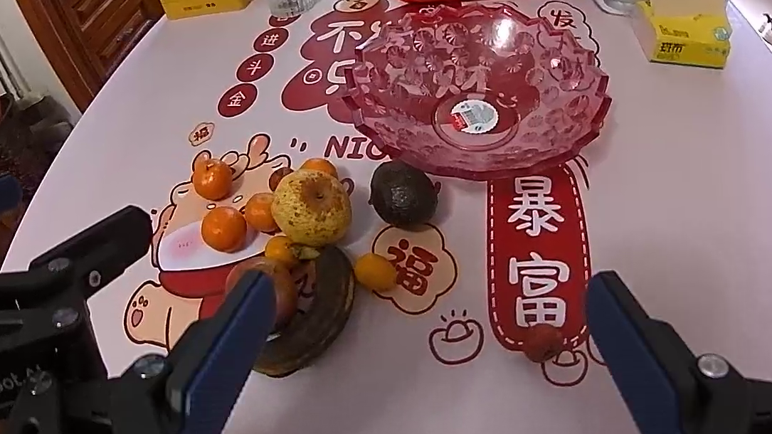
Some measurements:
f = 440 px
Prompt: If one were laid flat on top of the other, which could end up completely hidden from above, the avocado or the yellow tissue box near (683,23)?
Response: the avocado

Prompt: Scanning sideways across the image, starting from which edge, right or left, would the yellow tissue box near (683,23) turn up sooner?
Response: right

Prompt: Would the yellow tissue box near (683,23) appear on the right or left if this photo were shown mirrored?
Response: left

